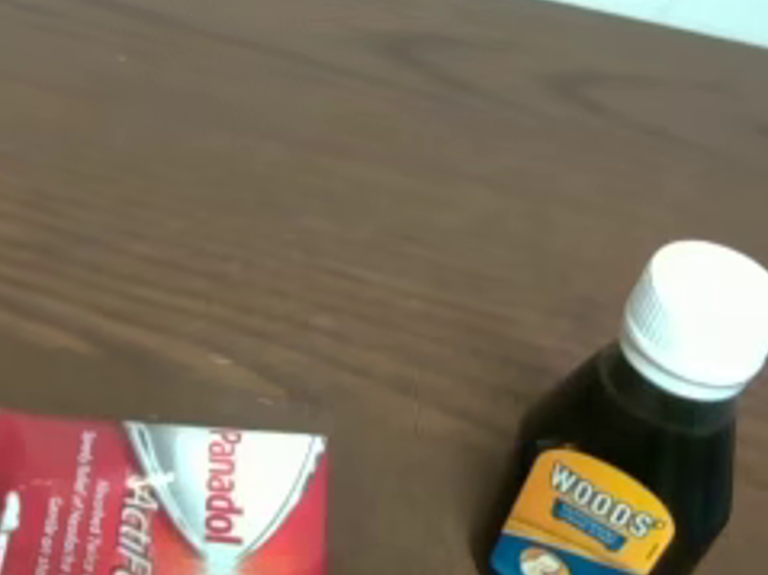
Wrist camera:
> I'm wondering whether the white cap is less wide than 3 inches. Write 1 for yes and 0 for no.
1
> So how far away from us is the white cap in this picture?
8.4 inches
